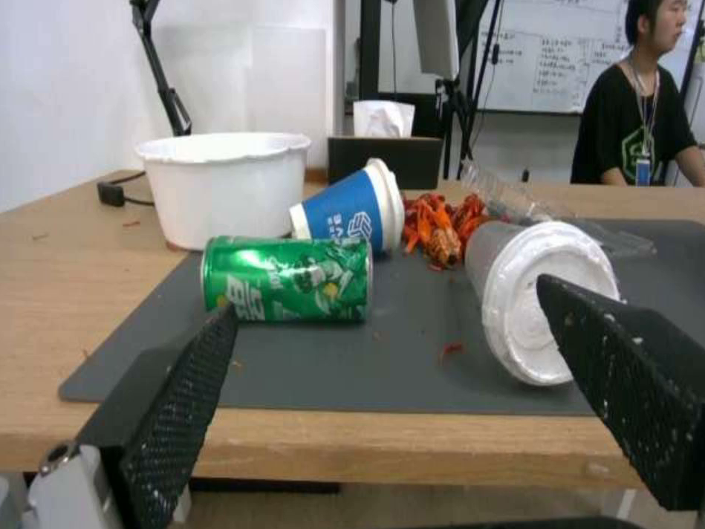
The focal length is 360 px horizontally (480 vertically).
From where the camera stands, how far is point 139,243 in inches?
18.76

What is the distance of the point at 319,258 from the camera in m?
0.299

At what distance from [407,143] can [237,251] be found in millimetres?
486

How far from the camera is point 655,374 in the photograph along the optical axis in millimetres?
73

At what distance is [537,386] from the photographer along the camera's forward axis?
0.839 feet

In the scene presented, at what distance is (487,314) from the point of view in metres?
0.250

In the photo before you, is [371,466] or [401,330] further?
[401,330]

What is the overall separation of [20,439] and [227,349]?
8.18 inches

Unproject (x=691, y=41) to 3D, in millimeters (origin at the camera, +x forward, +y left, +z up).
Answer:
(2378, -2244, 1110)

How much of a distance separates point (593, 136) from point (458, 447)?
202.6 cm

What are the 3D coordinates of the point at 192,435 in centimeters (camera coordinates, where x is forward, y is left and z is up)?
(8.9, 4.0, -3.2)

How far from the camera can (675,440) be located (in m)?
0.068

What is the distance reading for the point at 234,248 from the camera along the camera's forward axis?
30.3 centimetres

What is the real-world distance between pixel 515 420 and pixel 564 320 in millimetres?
145

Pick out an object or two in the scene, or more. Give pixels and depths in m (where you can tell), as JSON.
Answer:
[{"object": "can", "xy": [287, 278], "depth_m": 0.297}, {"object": "clear cup", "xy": [516, 314]}]

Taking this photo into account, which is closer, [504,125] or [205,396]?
[205,396]

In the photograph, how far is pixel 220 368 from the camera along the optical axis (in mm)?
106

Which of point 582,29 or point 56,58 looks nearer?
point 56,58
